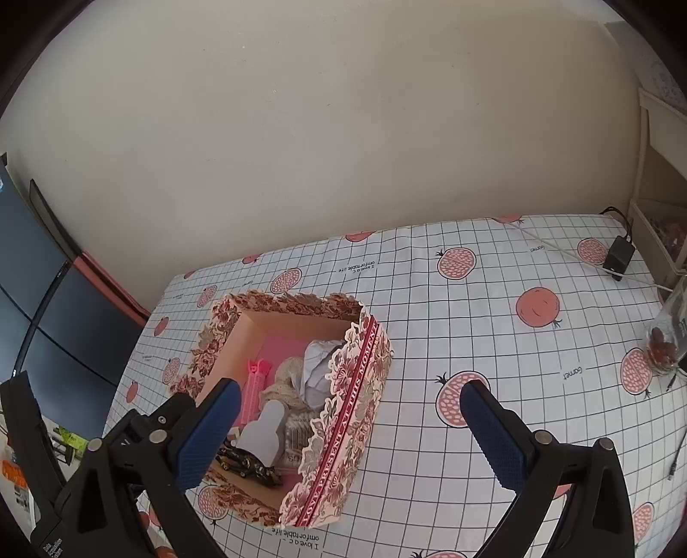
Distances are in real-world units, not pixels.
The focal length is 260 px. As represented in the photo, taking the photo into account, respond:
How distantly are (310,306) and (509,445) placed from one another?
0.872ft

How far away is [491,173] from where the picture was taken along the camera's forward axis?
0.399 meters

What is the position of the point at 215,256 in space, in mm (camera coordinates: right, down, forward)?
(-429, -149, 767)

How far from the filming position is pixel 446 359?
0.999 feet

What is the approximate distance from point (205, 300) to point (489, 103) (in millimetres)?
738

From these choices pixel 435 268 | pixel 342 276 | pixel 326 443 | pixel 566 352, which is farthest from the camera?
pixel 342 276

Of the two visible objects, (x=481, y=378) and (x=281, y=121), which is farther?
(x=281, y=121)

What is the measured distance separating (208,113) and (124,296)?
1419 mm

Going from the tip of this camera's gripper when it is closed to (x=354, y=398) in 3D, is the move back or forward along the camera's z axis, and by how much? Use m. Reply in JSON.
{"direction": "forward", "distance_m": 0.112}

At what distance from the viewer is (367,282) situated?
43.1cm

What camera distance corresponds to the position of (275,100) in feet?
1.194

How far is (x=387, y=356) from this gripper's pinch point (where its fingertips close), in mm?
192

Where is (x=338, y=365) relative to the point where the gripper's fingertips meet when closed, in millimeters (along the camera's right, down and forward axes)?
(-10, 17, 93)

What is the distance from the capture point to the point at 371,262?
45.7cm

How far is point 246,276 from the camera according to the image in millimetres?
580

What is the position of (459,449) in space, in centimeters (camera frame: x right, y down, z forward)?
(11.9, 15.7, 23.4)

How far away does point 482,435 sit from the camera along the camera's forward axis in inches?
3.26

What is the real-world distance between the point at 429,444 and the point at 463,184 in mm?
446

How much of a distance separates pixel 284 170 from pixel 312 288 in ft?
0.856

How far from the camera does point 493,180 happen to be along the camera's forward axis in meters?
0.409

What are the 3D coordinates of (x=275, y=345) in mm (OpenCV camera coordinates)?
(-118, 69, 414)

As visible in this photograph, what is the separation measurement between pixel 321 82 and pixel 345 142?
0.127 metres

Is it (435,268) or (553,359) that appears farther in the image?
(435,268)

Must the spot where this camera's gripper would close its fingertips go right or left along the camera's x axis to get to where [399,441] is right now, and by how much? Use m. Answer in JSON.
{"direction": "right", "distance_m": 0.056}

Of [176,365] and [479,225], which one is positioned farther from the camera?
[176,365]

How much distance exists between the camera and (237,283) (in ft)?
1.900

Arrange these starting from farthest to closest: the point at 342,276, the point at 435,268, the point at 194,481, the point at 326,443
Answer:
the point at 342,276, the point at 435,268, the point at 326,443, the point at 194,481
